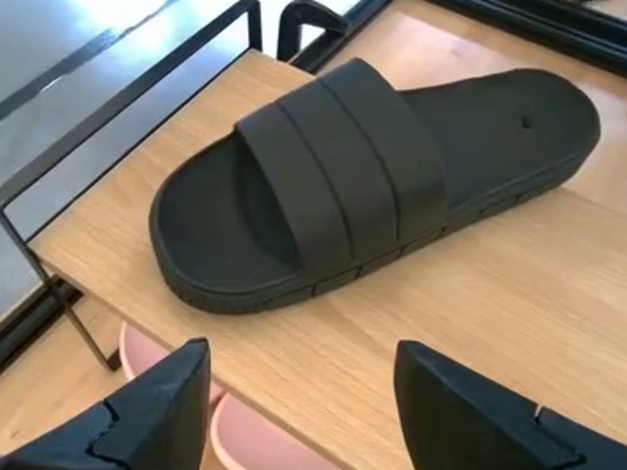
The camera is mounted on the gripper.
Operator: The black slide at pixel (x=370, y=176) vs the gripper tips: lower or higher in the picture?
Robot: Higher.
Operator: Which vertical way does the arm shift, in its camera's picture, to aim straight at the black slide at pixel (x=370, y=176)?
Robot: Up.
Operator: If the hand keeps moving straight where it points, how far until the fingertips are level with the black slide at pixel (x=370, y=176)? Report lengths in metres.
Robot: About 0.120 metres.
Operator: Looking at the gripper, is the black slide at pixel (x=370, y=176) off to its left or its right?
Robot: Right.
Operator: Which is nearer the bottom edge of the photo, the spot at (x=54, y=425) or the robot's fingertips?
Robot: The spot at (x=54, y=425).
